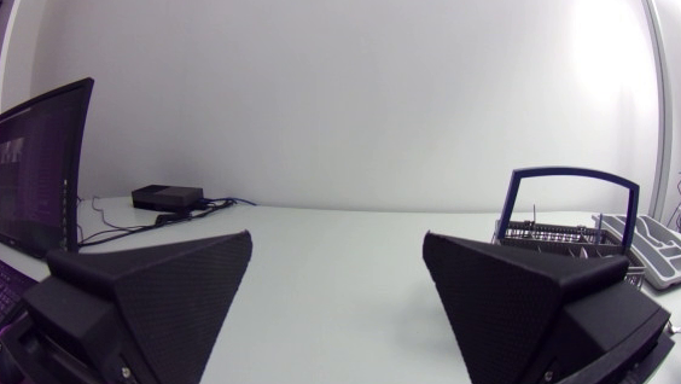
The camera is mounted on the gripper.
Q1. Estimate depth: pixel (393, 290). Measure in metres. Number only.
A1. 0.41

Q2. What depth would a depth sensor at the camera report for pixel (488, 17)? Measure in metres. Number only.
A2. 0.63

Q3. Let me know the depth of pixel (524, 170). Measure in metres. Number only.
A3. 0.27

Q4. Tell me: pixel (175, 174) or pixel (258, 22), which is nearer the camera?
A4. pixel (258, 22)

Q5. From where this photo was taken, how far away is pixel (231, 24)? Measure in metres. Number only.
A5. 0.70

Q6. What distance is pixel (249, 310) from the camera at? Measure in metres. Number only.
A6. 0.35

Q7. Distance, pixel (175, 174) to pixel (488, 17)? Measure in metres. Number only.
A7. 1.17

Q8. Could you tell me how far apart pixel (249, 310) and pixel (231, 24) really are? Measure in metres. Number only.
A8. 0.81

